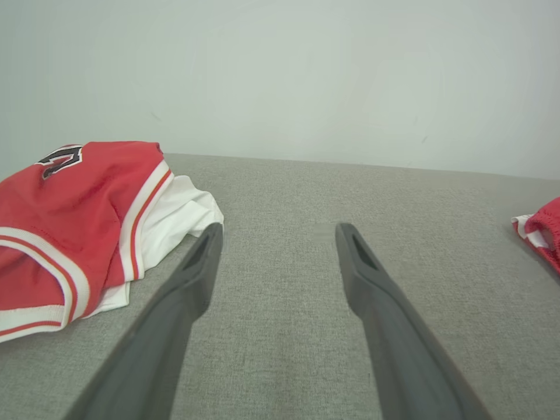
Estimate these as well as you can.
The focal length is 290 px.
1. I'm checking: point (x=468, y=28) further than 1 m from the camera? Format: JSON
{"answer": false}
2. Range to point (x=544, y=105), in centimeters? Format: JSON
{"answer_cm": 54.7}
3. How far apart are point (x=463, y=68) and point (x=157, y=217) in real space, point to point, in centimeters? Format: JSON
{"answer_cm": 58.3}
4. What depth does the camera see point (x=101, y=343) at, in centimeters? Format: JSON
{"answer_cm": 18.4}
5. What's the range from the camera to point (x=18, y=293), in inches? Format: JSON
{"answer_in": 7.2}
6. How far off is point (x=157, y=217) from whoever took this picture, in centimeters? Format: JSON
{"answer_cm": 25.5}
